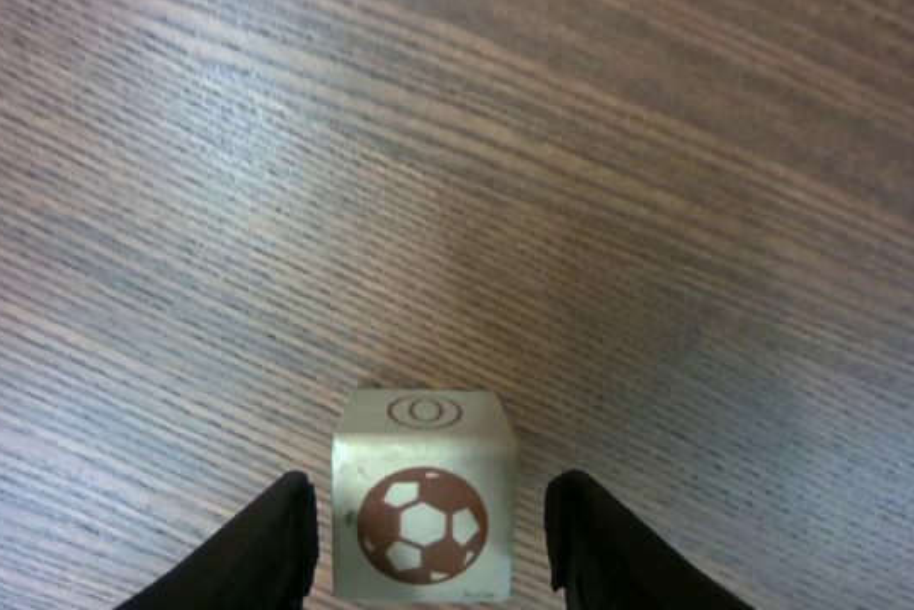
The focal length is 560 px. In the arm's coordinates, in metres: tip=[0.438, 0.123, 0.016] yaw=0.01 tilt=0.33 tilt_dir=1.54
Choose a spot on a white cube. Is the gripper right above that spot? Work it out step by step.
White cube: pixel (426, 447)
Spot straight below the gripper: (434, 500)
Offset right in the image: about -0.001 m
Offset up in the image: about 0.017 m
Image right, in the arm's axes = (cos(yaw), sin(yaw)) = (cos(0.01), sin(0.01)) = (1.000, 0.010)
Image up, in the arm's axes = (-sin(yaw), cos(yaw)) = (-0.010, 1.000)
Move = offset right * image right + offset up * image up = -0.001 * (1.000, 0.010) + 0.017 * (-0.010, 1.000) = (-0.001, 0.017) m
Target = tip + move = (0.438, 0.123) + (-0.001, 0.017) = (0.437, 0.140) m
Distance to move = sqrt((-0.001)^2 + 0.017^2) = 0.017 m
Lined up (within 0.02 m)? 0.017 < 0.02, so yes
